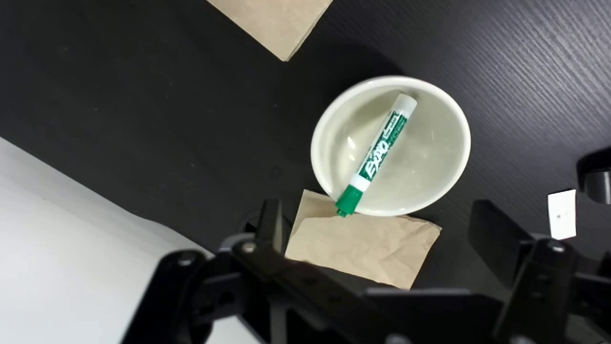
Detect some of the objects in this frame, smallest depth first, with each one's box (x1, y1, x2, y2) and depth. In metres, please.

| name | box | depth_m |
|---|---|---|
| green expo marker | [336, 94, 417, 217] | 0.295 |
| white bowl | [311, 76, 471, 216] | 0.327 |
| white paper tag | [548, 190, 577, 240] | 0.377 |
| brown paper napkin | [285, 190, 441, 289] | 0.412 |

